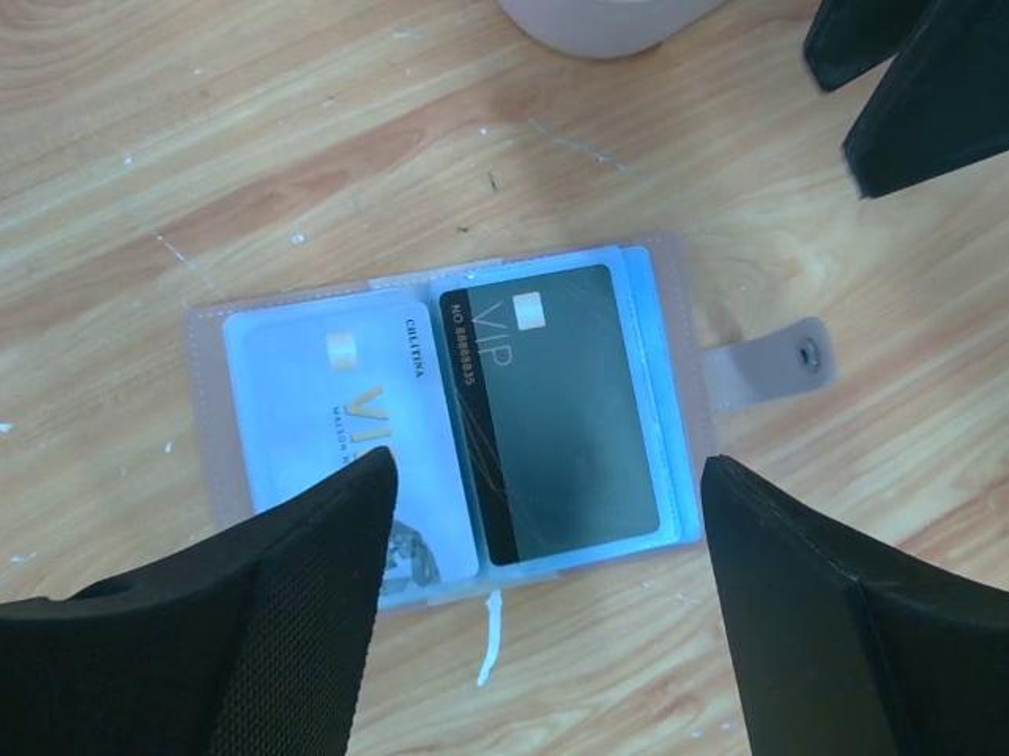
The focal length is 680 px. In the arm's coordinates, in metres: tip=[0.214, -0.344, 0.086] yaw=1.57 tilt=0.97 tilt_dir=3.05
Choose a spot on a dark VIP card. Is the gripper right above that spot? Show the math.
Dark VIP card: pixel (538, 355)
Spot straight below the gripper: (527, 462)
Error right in the image ≈ 0.003 m
Error up in the image ≈ 0.033 m
Image right, in the arm's axes = (cos(yaw), sin(yaw)) = (cos(1.57), sin(1.57)) = (0.001, 1.000)
Image up, in the arm's axes = (-sin(yaw), cos(yaw)) = (-1.000, 0.001)
Move = error right × image right + error up × image up = 0.003 × (0.001, 1.000) + 0.033 × (-1.000, 0.001) = (-0.033, 0.003) m
New position = tip + move = (0.214, -0.344) + (-0.033, 0.003) = (0.181, -0.341) m
Length of the move = √((-0.033)² + 0.003²) = 0.033 m
Lined up (within 0.02 m)? 0.033 ≥ 0.02, so no
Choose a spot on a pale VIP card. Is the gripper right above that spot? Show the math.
Pale VIP card: pixel (333, 358)
Spot straight below the gripper: (527, 462)
Error right in the image ≈ -0.059 m
Error up in the image ≈ 0.031 m
Image right, in the arm's axes = (cos(yaw), sin(yaw)) = (cos(1.57), sin(1.57)) = (0.001, 1.000)
Image up, in the arm's axes = (-sin(yaw), cos(yaw)) = (-1.000, 0.001)
Move = error right × image right + error up × image up = -0.059 × (0.001, 1.000) + 0.031 × (-1.000, 0.001) = (-0.031, -0.059) m
New position = tip + move = (0.214, -0.344) + (-0.031, -0.059) = (0.183, -0.403) m
Length of the move = √((-0.031)² + (-0.059)²) = 0.067 m
Lined up (within 0.02 m)? 0.067 ≥ 0.02, so no
